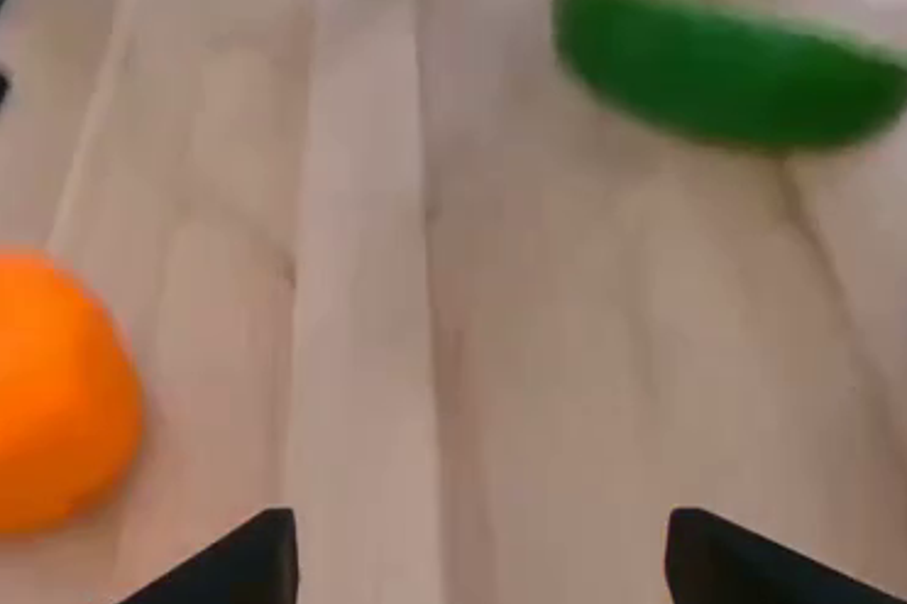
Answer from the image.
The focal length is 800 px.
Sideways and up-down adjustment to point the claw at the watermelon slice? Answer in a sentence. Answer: The alignment correction needed for the watermelon slice in the tool frame is 3.8 in right and 2.7 in up.
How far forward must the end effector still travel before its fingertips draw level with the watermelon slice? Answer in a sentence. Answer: Measured along the approach axis, the fingertips are short of the watermelon slice by 7.9 in.
